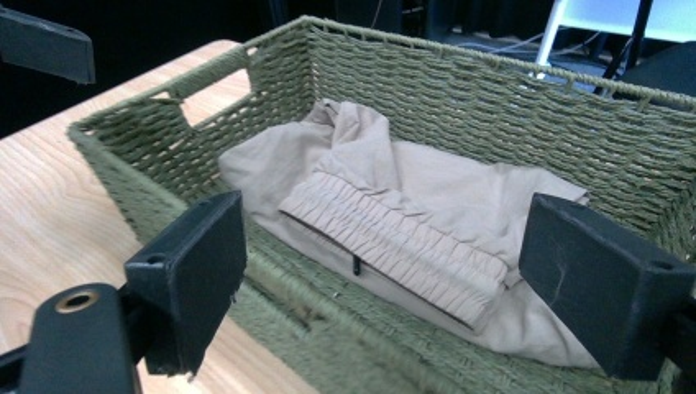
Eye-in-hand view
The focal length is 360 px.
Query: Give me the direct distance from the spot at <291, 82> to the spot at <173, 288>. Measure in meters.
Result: That's roughly 0.386 m.
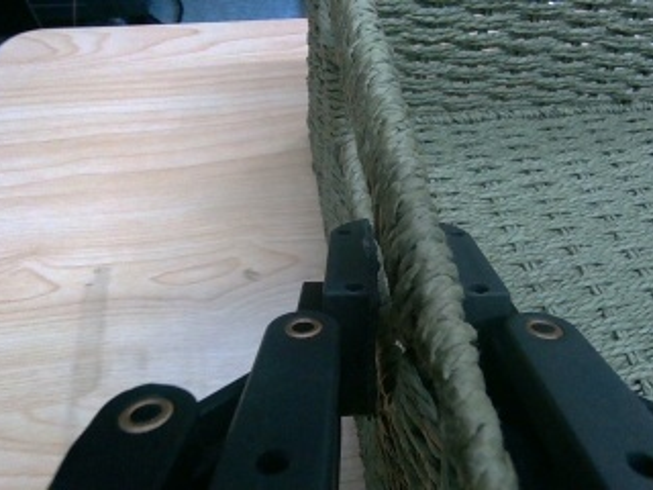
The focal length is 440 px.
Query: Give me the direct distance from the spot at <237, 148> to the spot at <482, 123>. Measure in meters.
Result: That's roughly 0.132 m.
